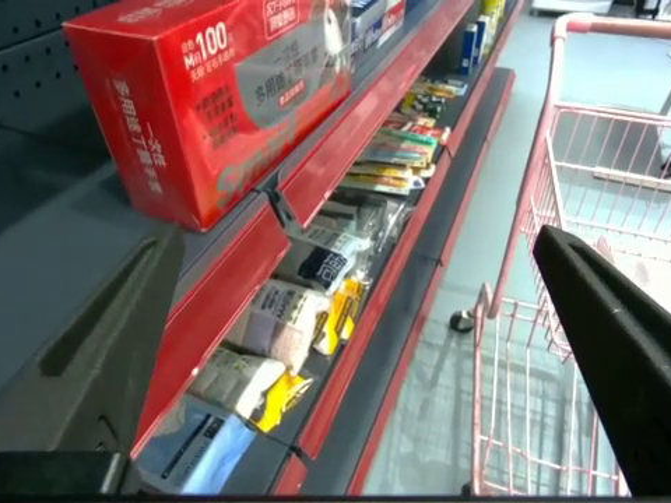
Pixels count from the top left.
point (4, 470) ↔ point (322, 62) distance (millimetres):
364
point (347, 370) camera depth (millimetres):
728
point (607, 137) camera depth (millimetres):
2088
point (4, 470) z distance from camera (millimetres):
66
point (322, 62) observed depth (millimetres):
377
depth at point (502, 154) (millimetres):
2016
